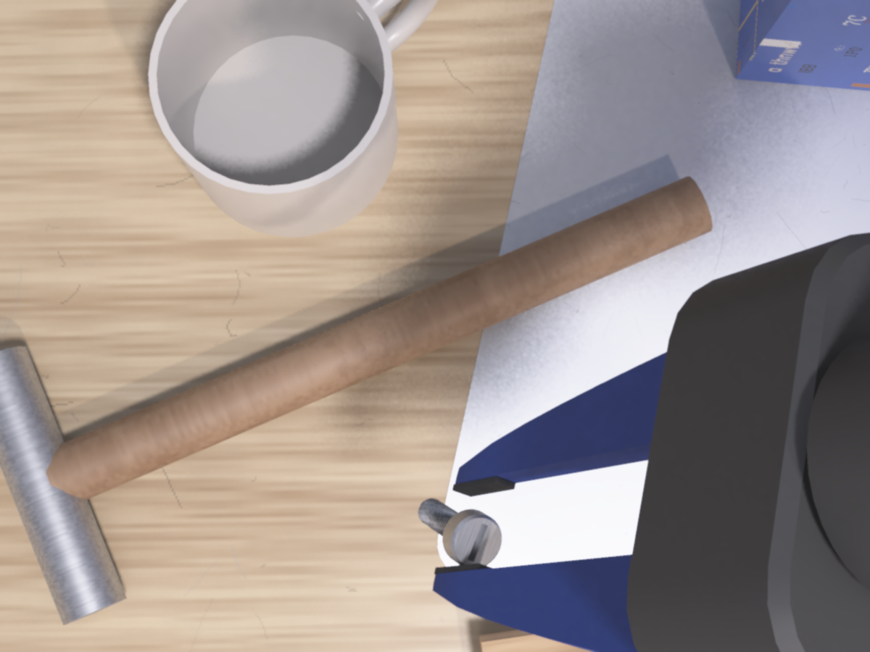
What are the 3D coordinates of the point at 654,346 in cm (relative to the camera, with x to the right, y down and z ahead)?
(9.1, 0.9, 61.2)

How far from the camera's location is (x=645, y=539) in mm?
284

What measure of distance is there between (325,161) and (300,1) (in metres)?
0.070

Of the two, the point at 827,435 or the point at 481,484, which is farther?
the point at 481,484

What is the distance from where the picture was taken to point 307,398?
589 mm

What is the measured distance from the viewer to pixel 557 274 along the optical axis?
59.1cm

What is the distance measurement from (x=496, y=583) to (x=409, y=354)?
0.760 ft

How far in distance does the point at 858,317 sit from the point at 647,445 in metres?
0.075

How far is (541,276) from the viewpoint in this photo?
0.590 meters

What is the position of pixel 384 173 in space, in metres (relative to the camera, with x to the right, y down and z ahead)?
(-0.021, -0.063, 0.605)

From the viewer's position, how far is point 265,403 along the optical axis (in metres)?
0.585

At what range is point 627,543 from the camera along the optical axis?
1.976 feet

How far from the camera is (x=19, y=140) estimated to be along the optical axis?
0.623m

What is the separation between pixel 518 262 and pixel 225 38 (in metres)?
0.151

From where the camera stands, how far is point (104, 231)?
2.027ft

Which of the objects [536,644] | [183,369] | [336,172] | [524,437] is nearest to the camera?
[524,437]

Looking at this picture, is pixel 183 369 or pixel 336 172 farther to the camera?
pixel 183 369

